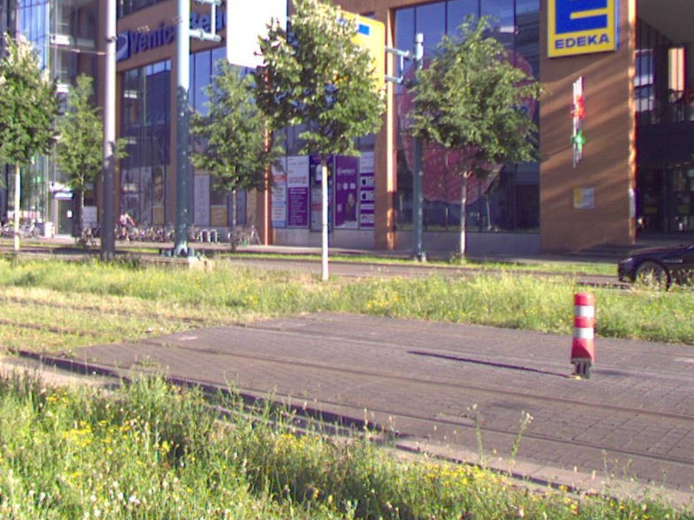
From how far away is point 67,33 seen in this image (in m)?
60.3

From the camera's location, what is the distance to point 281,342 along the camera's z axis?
11213 mm

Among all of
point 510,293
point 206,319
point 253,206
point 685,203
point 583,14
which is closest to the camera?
point 206,319

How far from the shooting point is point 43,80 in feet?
79.3

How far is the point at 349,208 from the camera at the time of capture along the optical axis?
40.6 m

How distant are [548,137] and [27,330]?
2612 centimetres

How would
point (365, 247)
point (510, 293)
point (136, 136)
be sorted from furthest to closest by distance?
point (136, 136)
point (365, 247)
point (510, 293)

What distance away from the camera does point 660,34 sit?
42996 millimetres

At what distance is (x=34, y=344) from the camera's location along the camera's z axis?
35.8ft

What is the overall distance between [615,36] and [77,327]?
2593 centimetres

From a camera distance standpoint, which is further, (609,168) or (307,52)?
(609,168)

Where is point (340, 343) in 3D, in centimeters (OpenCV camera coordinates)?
(-10, 101, 1124)

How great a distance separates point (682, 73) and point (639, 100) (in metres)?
7.53

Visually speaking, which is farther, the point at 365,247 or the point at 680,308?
the point at 365,247

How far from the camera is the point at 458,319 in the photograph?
13698mm

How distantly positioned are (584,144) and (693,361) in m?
24.5

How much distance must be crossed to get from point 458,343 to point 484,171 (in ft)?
62.4

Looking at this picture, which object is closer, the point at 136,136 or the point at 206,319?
the point at 206,319

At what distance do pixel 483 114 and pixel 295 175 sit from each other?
15.7 meters

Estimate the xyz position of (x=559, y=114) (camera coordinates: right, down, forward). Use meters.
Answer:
(7.91, -5.40, 34.23)

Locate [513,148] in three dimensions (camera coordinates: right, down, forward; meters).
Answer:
(5.35, -3.57, 29.46)

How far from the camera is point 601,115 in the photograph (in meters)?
33.4

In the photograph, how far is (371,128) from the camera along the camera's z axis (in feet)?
57.8
